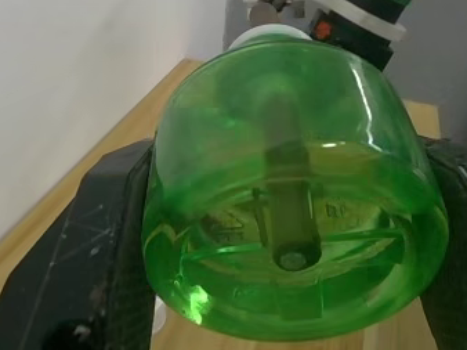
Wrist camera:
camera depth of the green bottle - 7.3 centimetres
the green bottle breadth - 4.0 centimetres
